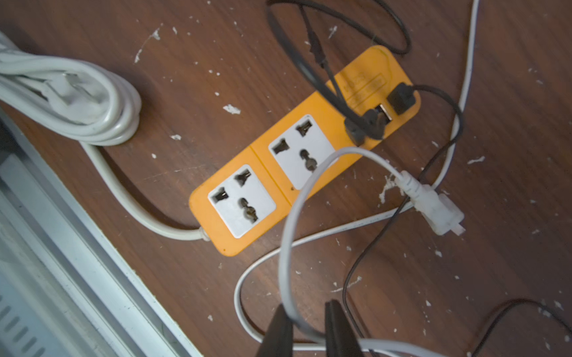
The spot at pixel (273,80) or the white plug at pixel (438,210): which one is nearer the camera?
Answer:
The white plug at pixel (438,210).
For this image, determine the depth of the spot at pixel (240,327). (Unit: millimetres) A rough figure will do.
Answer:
179 mm.
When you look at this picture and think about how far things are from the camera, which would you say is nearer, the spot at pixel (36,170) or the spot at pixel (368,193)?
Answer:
The spot at pixel (368,193).
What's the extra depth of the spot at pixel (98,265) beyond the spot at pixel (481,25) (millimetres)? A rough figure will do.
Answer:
36 mm.
